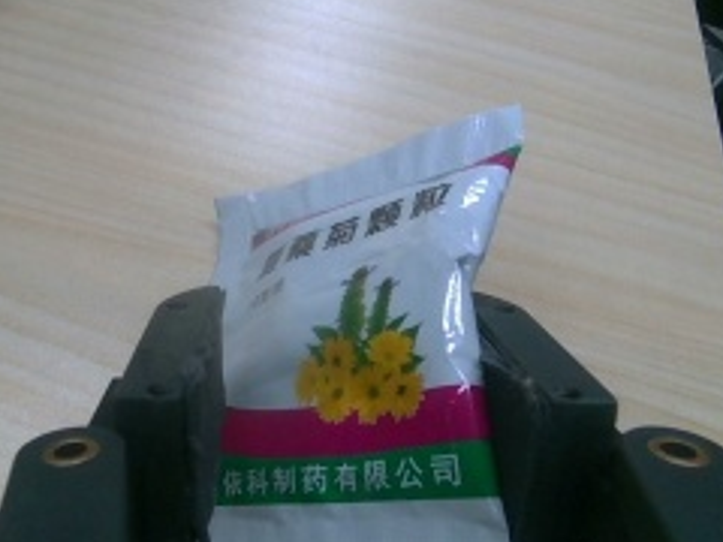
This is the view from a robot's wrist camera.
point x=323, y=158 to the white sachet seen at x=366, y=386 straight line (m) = 0.101
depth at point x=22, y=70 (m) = 0.168
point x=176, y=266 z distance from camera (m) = 0.143
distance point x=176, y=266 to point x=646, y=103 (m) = 0.158
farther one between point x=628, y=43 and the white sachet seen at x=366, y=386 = point x=628, y=43
